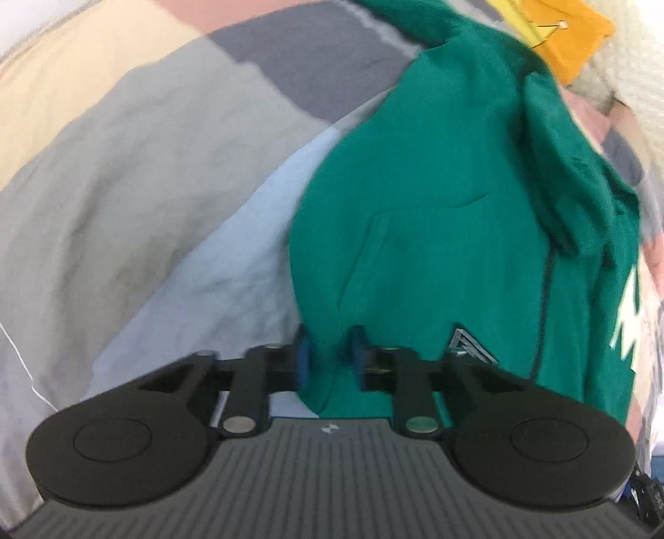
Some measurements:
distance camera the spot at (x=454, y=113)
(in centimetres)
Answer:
Roughly 23.1 centimetres.
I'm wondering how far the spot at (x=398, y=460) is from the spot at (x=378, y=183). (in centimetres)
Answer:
I get 16.4 centimetres.
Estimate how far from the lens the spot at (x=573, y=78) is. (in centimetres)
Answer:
Estimated at 57.7 centimetres.
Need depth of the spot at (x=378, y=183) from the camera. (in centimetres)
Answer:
Close to 18.8 centimetres.
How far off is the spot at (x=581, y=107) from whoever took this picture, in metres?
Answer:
The camera is 0.526 metres from the spot at (x=581, y=107).
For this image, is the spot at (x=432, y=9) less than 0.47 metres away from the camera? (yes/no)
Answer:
yes
